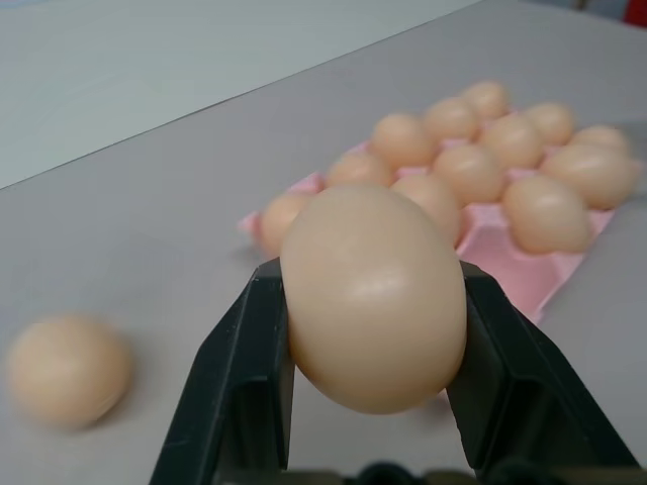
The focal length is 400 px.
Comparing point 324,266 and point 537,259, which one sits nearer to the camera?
point 324,266

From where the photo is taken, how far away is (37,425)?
0.501 feet

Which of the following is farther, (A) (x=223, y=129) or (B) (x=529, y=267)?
(A) (x=223, y=129)

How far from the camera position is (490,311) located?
71 millimetres

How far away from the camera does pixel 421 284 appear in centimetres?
7.0

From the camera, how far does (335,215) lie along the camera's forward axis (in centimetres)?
7.9

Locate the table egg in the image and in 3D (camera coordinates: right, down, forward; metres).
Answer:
(67,370), at (-0.091, 0.045, 0.139)

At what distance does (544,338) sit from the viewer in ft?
0.219

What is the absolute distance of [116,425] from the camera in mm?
153

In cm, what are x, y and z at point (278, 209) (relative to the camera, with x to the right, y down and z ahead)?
(-2.1, -1.6, 18.8)

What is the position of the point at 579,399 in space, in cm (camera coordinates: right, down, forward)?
(4.0, 2.5, 6.2)

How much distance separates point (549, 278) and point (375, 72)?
29.1 centimetres

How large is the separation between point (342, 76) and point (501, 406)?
373mm

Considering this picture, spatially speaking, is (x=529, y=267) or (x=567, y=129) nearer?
(x=529, y=267)

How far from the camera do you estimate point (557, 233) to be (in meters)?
0.186

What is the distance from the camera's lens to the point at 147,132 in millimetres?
304

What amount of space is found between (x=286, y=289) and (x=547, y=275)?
15.1cm

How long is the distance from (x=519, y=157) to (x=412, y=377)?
0.663ft
